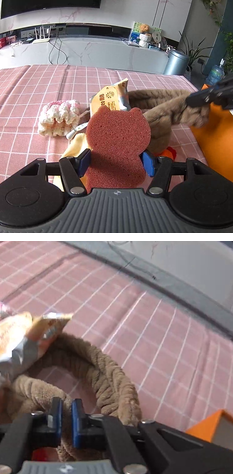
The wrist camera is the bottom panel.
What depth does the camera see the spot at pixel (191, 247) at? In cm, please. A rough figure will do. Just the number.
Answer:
117
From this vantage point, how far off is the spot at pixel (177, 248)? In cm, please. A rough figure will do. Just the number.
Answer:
121
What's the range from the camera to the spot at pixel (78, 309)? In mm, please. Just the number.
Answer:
381
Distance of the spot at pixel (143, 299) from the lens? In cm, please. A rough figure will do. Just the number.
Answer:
45
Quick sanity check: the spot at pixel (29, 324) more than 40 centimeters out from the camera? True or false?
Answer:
False
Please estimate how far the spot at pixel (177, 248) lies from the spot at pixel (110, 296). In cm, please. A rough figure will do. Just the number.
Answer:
101
